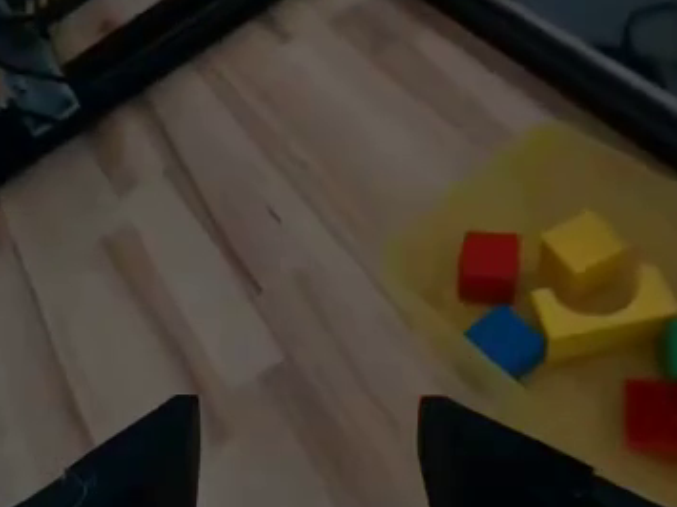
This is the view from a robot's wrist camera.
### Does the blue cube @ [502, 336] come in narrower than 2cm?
no

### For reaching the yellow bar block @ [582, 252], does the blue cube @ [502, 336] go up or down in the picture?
up

